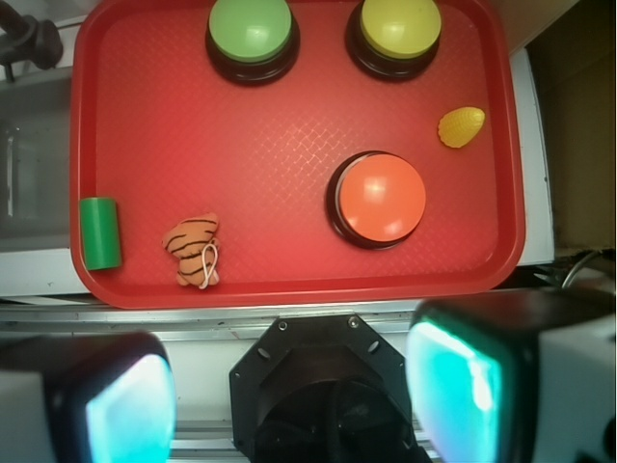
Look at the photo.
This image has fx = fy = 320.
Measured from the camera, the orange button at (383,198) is 25.2 centimetres away.
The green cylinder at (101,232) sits 26.3 centimetres from the camera.
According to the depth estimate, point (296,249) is 28.3 centimetres from the camera.
